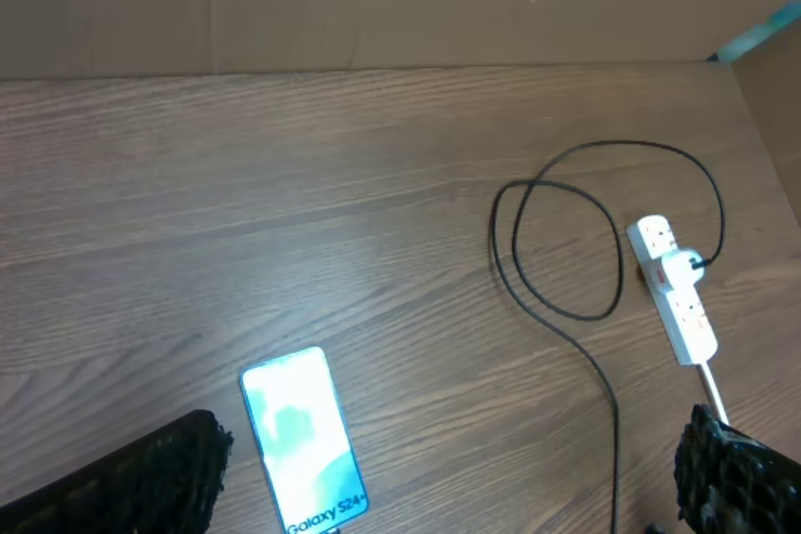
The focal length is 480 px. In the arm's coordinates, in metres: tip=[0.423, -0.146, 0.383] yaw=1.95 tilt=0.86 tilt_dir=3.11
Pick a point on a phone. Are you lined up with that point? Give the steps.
Phone: at (300, 429)
Where the gripper would land if lowered vertically: (271, 422)
Error right in the image ≈ 0.025 m
Error up in the image ≈ -0.006 m
Image right, in the arm's axes = (cos(yaw), sin(yaw)) = (cos(1.95), sin(1.95)) = (-0.370, 0.929)
Image up, in the arm's axes = (-sin(yaw), cos(yaw)) = (-0.929, -0.370)
Move = error right · image right + error up · image up = 0.025 · (-0.370, 0.929) + (-0.006) · (-0.929, -0.370) = (-0.004, 0.025) m
New position = tip + move = (0.423, -0.146) + (-0.004, 0.025) = (0.419, -0.121) m
Distance to move = √((-0.004)² + 0.025²) = 0.025 m
Lined up (within 0.02 m)? 0.025 ≥ 0.02, so no
